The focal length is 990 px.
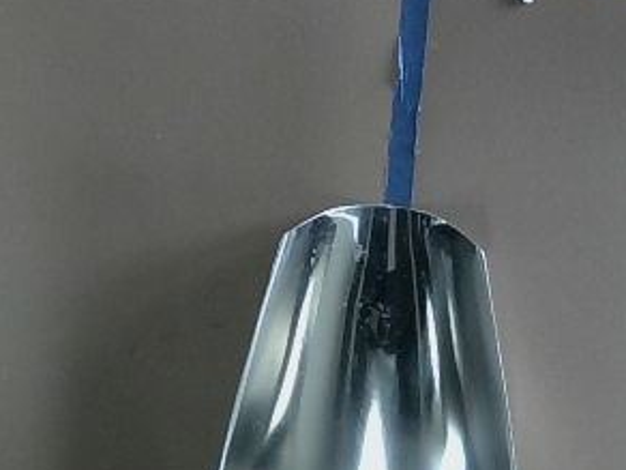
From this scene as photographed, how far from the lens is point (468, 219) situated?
0.353 meters

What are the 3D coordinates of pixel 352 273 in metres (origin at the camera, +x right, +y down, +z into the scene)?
(0.014, 0.013, 0.341)

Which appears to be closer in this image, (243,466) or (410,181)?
(243,466)

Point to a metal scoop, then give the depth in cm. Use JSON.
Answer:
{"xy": [367, 438], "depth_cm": 33.0}

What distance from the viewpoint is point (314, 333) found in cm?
33.8

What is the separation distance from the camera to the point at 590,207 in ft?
1.137

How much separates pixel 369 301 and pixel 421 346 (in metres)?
0.023

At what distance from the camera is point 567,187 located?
1.141ft

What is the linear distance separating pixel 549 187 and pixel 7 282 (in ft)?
0.664

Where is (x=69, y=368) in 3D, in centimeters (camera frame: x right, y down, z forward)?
(-9.0, 4.9, 37.4)

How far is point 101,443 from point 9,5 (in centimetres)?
16.5

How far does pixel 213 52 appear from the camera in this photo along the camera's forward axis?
1.189 ft

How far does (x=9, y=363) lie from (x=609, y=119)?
23.7 centimetres

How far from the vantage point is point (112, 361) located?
37.2cm

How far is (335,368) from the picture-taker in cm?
33.5

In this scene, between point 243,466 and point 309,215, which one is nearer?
point 243,466

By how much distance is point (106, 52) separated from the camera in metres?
0.368
